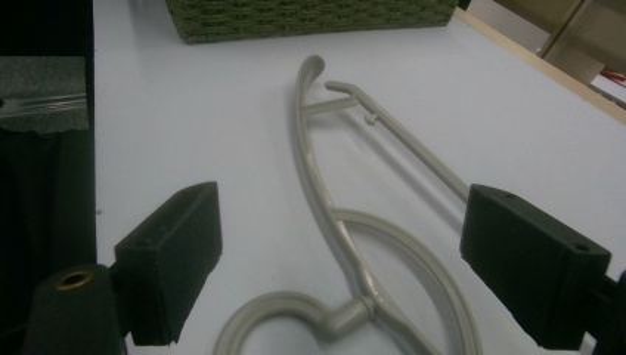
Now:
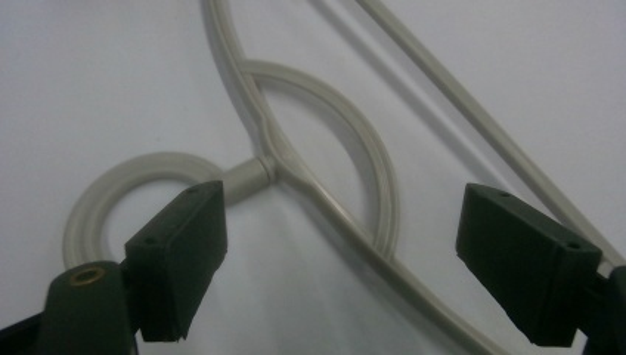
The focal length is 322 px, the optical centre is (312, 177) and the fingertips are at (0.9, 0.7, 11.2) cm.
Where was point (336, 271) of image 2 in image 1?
out of view
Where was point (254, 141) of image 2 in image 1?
[350, 281]
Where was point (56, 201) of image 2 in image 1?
[203, 332]
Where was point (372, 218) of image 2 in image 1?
[456, 352]
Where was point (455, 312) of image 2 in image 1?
out of view
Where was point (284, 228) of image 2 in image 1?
out of view
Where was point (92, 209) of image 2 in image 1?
[232, 340]
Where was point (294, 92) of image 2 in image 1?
[377, 235]
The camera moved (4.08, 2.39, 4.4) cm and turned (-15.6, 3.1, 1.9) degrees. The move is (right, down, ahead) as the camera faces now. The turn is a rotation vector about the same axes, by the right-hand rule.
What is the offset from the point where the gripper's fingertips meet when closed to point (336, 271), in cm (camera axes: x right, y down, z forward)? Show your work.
Match in image 1: out of view, so can't triangulate
Depth ≈ 13.2 cm
Right of the camera = (x - centre x) * depth / focal length = (336 - 312) * 13.2 / 322 = 1.0 cm
Down from the camera = (y - centre y) * depth / focal length = (271 - 177) * 13.2 / 322 = 3.9 cm
Offset = (right, down, depth) - fingertips = (1.0, 3.9, 13.2) - (0.9, 0.7, 11.2) = (0.1, 3.2, 2.0) cm
Between the fingers? no
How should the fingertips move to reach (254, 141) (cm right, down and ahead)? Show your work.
Match in image 1: (350, 281)
Lens distortion: small
Without the rotation = (350, 281) rotated by (15.6, -3.1, -1.9) degrees = (333, 189)
Shift in x = 333 - 254 = 79 px
Pixels from centre = 333 - 312 = 21 px
Depth = (focal length * move right - pixels from centre * move ahead) / shift = (322 * 4.08 - 21 * 4.4) / 79 = (1313.76 - 92.4) / 79 = 1221.36 / 79 = 15.5 cm
Right of the camera = (x - centre x) * depth / focal length = (254 - 312) * 15.5 / 322 = -2.8 cm
Down from the camera = (y - centre y) * depth / focal length = (141 - 177) * 15.5 / 322 = -1.7 cm
Offset = (right, down, depth) - fingertips = (-2.8, -1.7, 15.5) - (0.9, 0.7, 11.2) = (-3.7, -2.4, 4.3) cm
Between the fingers? no
